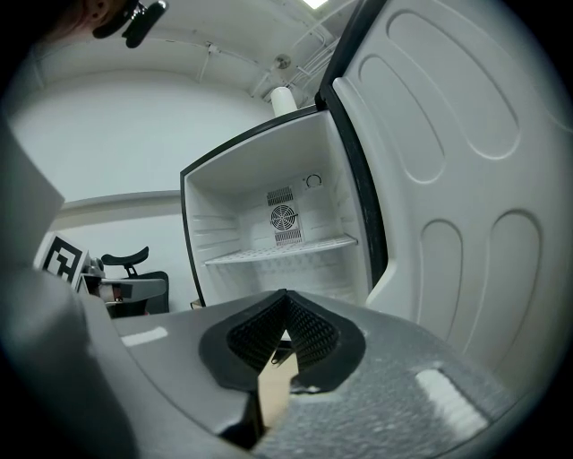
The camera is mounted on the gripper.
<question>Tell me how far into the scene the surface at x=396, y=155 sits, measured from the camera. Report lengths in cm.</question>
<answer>about 9.2 cm</answer>
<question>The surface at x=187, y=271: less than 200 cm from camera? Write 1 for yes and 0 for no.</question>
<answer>1</answer>
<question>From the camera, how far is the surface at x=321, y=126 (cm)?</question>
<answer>about 21.6 cm</answer>
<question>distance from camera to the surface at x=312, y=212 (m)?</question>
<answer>about 0.405 m</answer>
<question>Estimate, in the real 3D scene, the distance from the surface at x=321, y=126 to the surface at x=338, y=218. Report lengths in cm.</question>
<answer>about 24.4 cm</answer>
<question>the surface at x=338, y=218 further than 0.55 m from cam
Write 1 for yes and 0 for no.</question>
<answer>0</answer>
